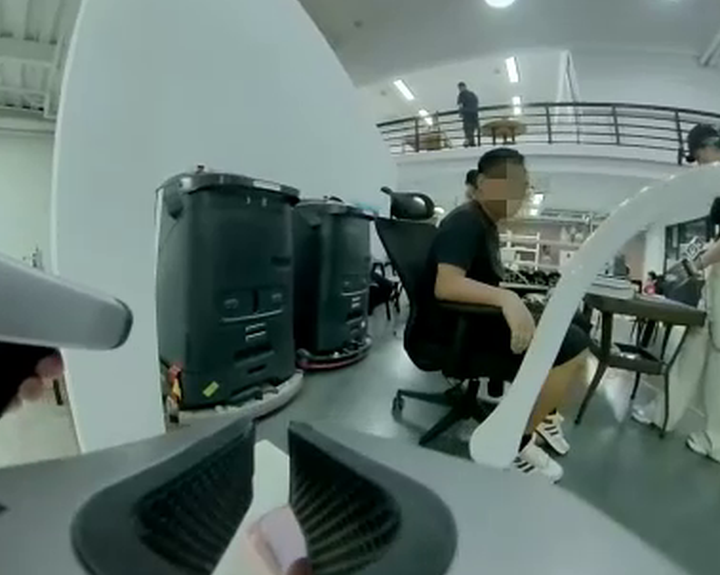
<question>Work out how far the soap near [279, 539] is from the camera's viewpoint.</question>
<answer>around 226 millimeters</answer>
<question>Need to know the nearer one: the spot at [212, 374] or the spot at [492, 103].</question>
<answer>the spot at [212, 374]</answer>
<question>Pick the nearer of the spot at [221, 273] and the spot at [313, 408].</question>
<answer>the spot at [221, 273]</answer>
<question>Distance of the spot at [347, 221] from the lens?</question>
<answer>around 1704 millimeters</answer>
<question>The spot at [168, 210] vs the spot at [385, 172]: is the first one farther from the camera?</question>
<answer>no</answer>
